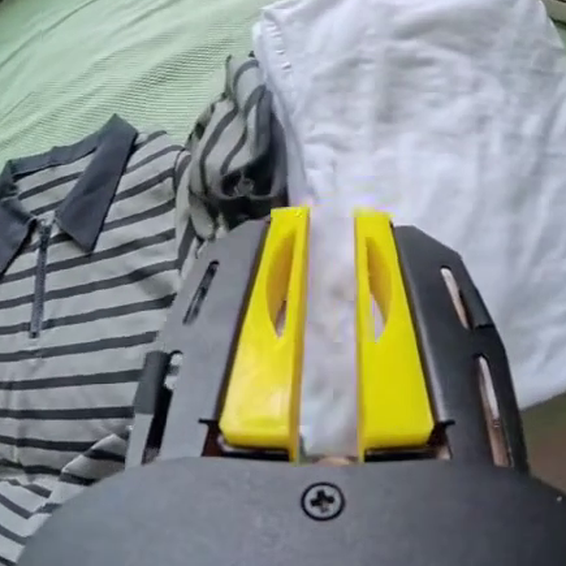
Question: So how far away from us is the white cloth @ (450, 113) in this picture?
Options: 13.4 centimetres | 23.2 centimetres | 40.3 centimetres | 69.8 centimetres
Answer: 23.2 centimetres

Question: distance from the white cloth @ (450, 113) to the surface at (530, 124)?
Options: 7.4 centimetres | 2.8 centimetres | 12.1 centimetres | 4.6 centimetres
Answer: 7.4 centimetres

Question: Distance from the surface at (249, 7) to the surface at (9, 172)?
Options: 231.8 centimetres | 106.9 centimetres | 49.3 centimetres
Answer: 49.3 centimetres

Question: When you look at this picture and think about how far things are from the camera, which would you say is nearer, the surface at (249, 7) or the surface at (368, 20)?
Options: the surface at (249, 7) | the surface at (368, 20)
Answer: the surface at (368, 20)

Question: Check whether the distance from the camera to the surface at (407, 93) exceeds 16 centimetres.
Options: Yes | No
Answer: Yes

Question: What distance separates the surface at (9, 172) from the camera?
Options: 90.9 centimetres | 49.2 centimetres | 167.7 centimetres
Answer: 49.2 centimetres

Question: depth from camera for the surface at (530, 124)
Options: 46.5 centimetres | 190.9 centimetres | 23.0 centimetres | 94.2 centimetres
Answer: 23.0 centimetres

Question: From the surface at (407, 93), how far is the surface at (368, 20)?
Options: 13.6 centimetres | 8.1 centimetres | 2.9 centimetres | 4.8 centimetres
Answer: 8.1 centimetres

